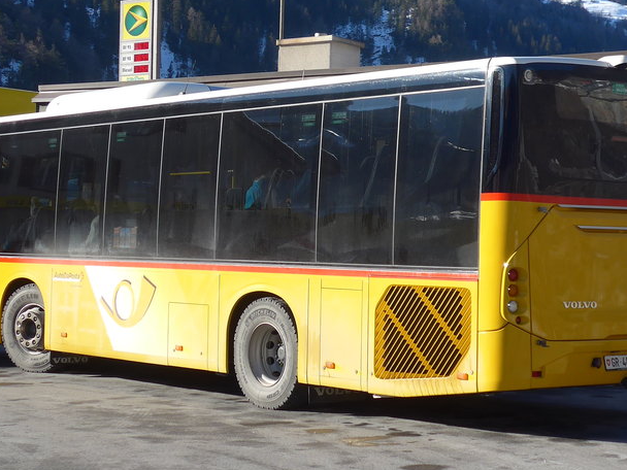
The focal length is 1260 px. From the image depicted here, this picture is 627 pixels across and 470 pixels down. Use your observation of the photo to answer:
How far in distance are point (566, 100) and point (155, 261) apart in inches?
200

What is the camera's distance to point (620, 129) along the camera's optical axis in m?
10.8

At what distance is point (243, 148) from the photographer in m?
12.4

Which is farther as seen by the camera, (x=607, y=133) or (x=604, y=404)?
(x=604, y=404)

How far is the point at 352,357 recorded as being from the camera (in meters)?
11.1

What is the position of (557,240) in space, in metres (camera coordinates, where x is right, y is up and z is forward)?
(1.99, -0.05, 10.23)

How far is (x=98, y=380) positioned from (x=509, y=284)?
6.46m

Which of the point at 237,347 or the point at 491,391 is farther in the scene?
the point at 237,347

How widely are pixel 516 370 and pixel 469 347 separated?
41 cm

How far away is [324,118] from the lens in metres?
11.5

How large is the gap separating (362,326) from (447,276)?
1052 mm

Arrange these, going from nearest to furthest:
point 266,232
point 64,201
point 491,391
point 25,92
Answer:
1. point 491,391
2. point 266,232
3. point 64,201
4. point 25,92

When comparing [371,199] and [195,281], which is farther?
[195,281]

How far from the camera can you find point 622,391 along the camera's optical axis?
14367 millimetres

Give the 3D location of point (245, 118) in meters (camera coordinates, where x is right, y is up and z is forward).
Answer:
(-0.67, 1.16, 12.42)

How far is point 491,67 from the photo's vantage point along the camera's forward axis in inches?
399

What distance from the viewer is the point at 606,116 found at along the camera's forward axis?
10.7m

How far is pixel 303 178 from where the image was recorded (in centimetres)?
1162

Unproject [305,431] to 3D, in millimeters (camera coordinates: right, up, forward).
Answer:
(-64, -1673, 10837)

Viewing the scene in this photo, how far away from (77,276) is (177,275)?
1943 mm

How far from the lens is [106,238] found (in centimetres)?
1420

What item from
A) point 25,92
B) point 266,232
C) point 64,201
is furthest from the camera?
point 25,92

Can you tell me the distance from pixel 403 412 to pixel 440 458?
109 inches
